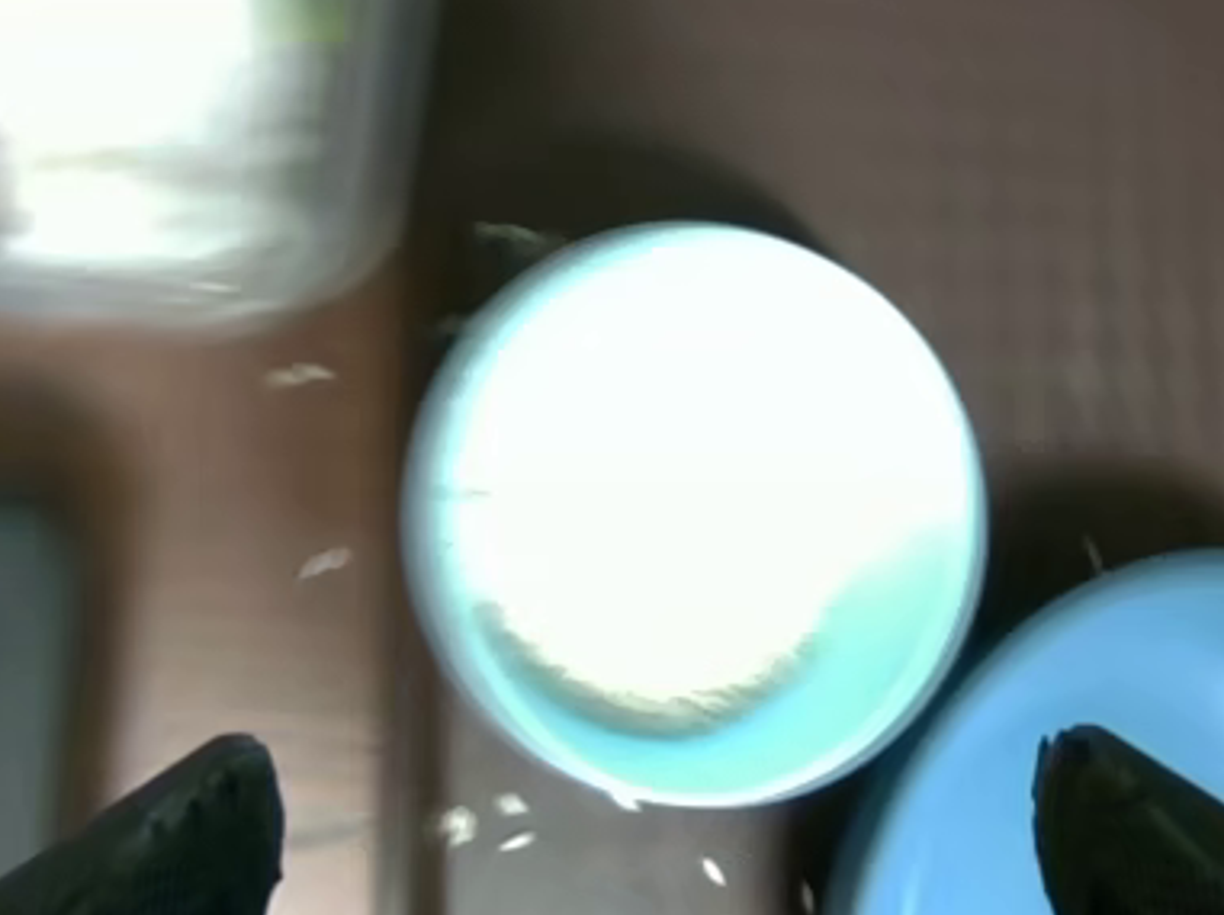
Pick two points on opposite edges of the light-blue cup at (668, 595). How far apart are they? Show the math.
Real size ~ 12.3 cm
Opposite edges: (605, 787), (786, 244)
Apparent size = sqrt((786 - 605)**2 + (787 - 244)**2) = 572 px
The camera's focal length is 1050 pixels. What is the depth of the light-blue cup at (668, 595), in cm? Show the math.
Distance = focal length * real size / apparent size = 1050 * 12.3 / 572 = 22.6 cm
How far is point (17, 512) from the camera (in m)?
0.22
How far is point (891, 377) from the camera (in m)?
0.24
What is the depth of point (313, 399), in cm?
24.0
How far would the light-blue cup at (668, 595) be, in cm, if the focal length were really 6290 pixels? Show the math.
Distance = focal length * real size / apparent size = 6290 * 12.3 / 572 = 135.3 cm
